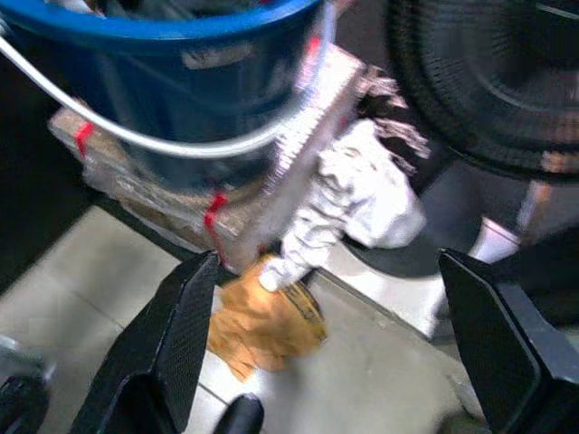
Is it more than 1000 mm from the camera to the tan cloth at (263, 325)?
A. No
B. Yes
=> A
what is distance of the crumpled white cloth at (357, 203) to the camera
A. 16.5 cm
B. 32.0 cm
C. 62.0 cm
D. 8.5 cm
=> C
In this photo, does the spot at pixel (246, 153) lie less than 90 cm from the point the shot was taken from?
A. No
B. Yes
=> B
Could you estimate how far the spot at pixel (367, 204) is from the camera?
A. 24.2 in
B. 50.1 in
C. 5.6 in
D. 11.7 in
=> A
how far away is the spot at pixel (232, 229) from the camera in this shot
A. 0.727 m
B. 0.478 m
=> B
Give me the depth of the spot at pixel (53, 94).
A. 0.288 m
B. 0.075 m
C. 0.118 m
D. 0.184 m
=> A
